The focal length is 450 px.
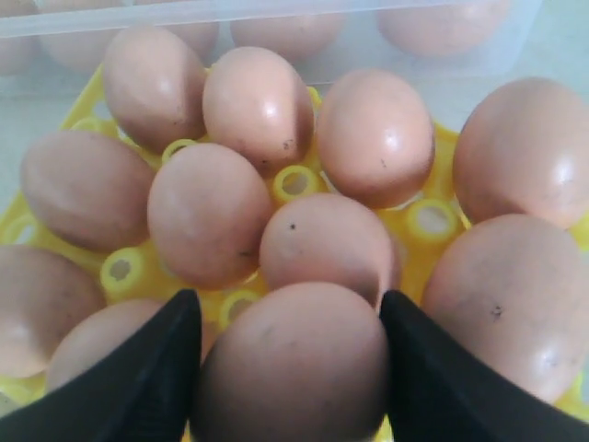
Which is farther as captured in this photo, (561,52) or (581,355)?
(561,52)

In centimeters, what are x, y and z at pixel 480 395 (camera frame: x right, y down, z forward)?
(3.0, 3.0, 7.3)

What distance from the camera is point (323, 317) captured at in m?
0.092

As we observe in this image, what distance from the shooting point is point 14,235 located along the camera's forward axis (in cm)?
18.6

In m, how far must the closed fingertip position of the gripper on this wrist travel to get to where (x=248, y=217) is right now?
0.040

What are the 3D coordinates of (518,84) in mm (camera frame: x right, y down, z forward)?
(70, -37, 143)

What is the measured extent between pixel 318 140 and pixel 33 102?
202 mm

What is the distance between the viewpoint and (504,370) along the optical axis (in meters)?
0.110

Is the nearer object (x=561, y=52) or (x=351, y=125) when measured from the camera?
(x=351, y=125)

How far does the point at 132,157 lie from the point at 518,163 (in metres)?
0.135

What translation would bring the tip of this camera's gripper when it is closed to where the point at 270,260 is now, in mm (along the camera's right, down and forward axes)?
(-6, -15, 10)

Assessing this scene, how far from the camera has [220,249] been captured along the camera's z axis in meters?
0.143

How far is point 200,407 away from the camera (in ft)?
0.309

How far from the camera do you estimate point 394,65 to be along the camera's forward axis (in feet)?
0.779

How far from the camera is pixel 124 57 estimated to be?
174 millimetres

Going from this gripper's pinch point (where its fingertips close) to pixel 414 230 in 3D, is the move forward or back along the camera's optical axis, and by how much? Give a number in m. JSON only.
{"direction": "forward", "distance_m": 0.027}

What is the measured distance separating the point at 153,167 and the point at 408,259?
10.9 cm

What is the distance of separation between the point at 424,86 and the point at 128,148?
14.5 centimetres

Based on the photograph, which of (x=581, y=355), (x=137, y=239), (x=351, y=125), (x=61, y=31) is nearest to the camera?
(x=581, y=355)

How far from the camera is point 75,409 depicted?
0.219 ft

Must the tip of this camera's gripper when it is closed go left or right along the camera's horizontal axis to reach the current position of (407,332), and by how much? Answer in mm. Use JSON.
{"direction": "right", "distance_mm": 24}

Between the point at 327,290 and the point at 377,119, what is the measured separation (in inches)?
2.57

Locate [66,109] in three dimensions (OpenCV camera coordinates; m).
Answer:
(-0.131, -0.055, 0.266)

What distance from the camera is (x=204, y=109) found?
0.558 ft

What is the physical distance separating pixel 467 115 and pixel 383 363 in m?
0.157

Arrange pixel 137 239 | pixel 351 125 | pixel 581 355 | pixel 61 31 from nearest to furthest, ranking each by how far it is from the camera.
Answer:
pixel 581 355 → pixel 351 125 → pixel 137 239 → pixel 61 31
